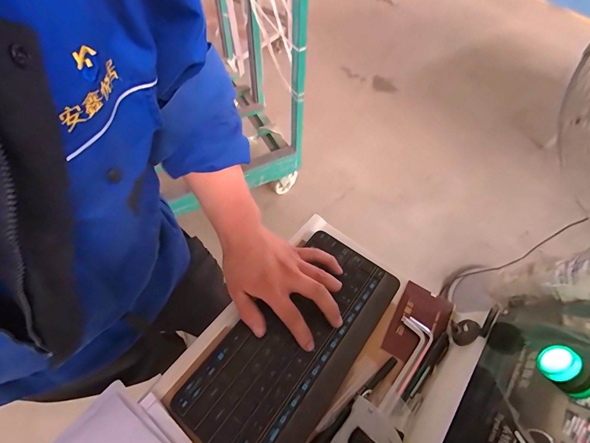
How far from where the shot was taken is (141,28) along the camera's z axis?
0.25 metres

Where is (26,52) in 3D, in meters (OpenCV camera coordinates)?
(-0.145, -0.091, 0.171)

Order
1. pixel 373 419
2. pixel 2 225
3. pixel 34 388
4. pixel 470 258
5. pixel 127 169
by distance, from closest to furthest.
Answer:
pixel 2 225, pixel 127 169, pixel 373 419, pixel 34 388, pixel 470 258

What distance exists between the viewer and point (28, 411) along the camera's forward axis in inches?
42.76

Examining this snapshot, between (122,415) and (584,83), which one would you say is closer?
(122,415)

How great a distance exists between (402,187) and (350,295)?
177.4 centimetres

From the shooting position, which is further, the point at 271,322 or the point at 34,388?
the point at 34,388

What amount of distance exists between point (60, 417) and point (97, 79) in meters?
1.36

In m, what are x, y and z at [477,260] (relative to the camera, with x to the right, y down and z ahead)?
(0.856, 0.183, 1.483)

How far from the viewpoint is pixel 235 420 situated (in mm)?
329

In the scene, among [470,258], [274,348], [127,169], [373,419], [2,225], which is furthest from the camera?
[470,258]

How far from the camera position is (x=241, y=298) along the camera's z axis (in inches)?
14.58

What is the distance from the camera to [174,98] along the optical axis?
332 millimetres

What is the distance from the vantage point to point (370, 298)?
411 mm

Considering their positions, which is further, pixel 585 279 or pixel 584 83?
pixel 584 83

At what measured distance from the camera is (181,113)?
0.35 meters

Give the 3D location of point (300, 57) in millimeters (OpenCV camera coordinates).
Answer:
(20, -571, 1101)

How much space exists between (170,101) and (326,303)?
0.28 metres

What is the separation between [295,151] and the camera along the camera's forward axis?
1.37 meters

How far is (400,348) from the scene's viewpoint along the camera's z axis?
0.39 m

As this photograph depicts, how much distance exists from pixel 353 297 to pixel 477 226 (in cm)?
148.3

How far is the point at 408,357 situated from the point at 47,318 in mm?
371

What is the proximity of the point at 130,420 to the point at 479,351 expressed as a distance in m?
0.39
